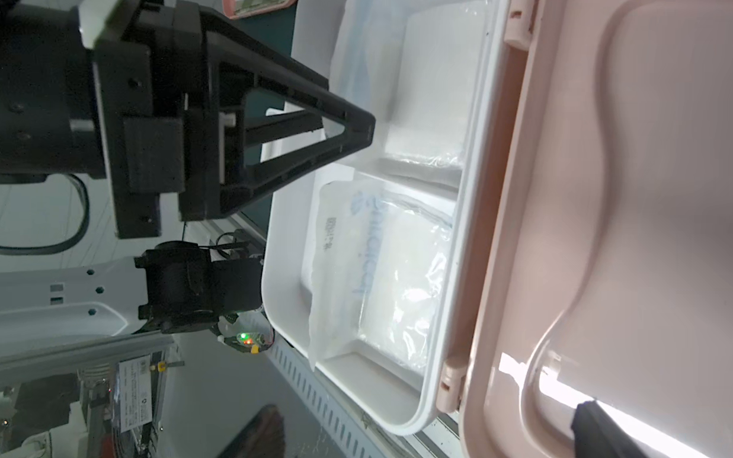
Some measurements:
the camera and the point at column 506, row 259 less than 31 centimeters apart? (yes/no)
yes
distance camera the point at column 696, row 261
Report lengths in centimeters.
Somewhere near 13.2 centimeters.
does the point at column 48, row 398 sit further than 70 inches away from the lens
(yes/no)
no
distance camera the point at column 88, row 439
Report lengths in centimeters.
Approximately 121.9 centimeters.
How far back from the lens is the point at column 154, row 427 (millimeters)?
Looks like 905 millimeters.
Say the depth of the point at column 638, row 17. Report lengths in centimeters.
I'd say 13.8 centimeters.
